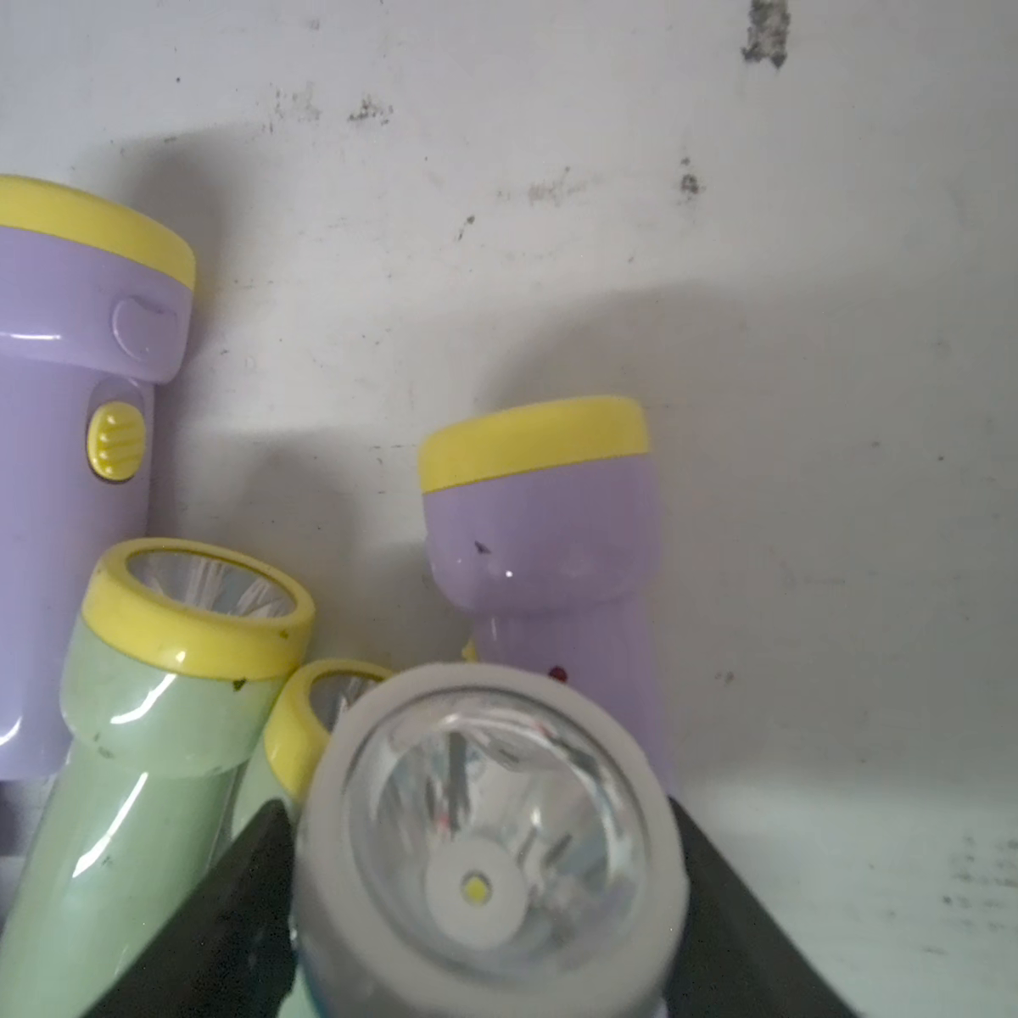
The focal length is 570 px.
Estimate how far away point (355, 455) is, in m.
0.145
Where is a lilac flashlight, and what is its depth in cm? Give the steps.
Location: (75, 273)
Endpoints: (8, 779), (85, 194)
Apparent size = √((85 − 8)² + (779 − 194)²) = 590 px
Actual size ≈ 11.8 cm
Depth = focal length × actual size ÷ apparent size = 570 × 11.8 ÷ 590 = 11.4 cm
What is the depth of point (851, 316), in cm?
12.8
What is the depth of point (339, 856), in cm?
7.1
